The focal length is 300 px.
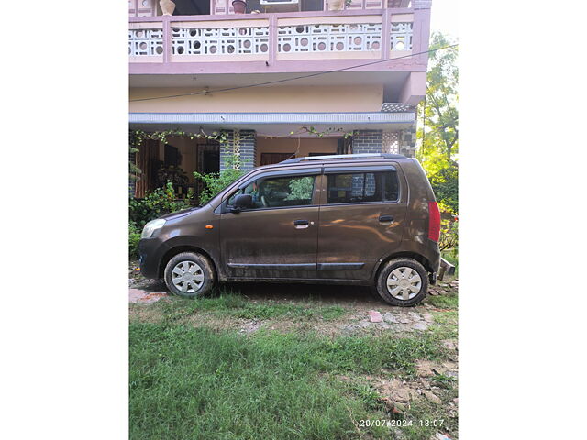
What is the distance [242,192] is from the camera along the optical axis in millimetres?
2863

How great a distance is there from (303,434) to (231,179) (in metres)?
2.83

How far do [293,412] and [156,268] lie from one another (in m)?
2.09

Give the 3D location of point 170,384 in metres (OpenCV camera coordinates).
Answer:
(-0.65, 0.87, 1.58)

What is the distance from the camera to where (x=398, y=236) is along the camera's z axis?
2.60 m

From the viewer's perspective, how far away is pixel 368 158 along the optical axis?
2734 millimetres

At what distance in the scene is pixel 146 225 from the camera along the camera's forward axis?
296 centimetres

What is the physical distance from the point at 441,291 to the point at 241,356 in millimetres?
1811

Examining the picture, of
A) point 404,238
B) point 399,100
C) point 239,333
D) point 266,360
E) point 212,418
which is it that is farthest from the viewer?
point 399,100

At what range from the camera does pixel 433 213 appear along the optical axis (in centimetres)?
254

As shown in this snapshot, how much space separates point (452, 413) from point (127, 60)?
242cm

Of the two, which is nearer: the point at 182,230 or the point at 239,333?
the point at 239,333

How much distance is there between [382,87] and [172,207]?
9.75 ft

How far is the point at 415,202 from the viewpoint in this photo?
2.59 metres

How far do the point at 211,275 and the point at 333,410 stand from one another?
177 cm

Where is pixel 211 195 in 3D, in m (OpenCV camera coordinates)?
(-0.91, -0.27, 3.30)

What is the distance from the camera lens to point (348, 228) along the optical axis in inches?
104

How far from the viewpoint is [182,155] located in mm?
3920

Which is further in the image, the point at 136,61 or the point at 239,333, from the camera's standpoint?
the point at 136,61

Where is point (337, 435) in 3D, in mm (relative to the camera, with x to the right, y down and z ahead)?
(188, 933, 1288)

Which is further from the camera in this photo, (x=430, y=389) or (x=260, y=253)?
(x=260, y=253)

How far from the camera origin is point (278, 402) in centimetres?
143

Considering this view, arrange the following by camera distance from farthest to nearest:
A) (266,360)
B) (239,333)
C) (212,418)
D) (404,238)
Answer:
(404,238)
(239,333)
(266,360)
(212,418)
